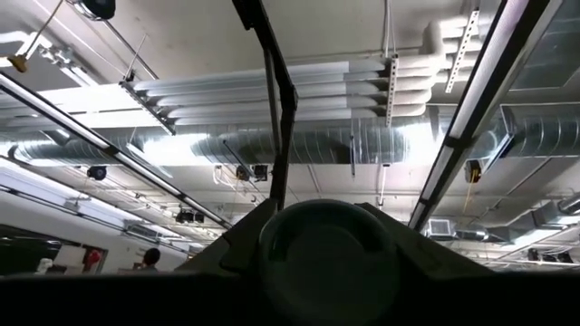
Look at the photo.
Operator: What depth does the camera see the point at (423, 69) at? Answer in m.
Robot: 2.083m
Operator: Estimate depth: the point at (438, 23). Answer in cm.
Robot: 200.4cm
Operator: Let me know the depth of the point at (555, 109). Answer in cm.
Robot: 237.5cm
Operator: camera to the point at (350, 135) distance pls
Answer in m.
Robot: 2.649m
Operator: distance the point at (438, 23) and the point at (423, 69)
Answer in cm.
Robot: 31.1cm
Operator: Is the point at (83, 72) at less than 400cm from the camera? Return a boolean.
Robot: true
